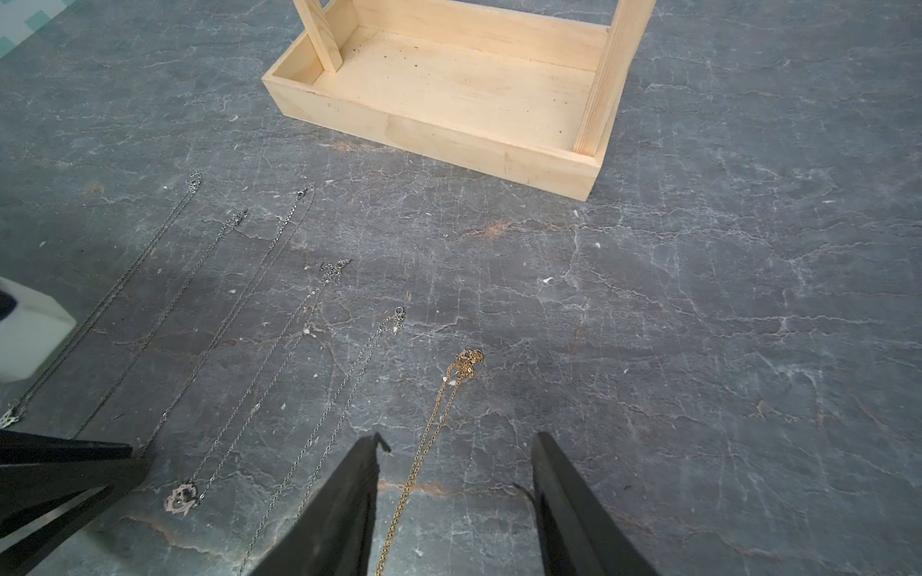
tool tip to the jewelry display stand at column 484, row 89, distance please
[cm]
32.1

tool tip to the post at column 610, row 65, distance please
[cm]
21.6

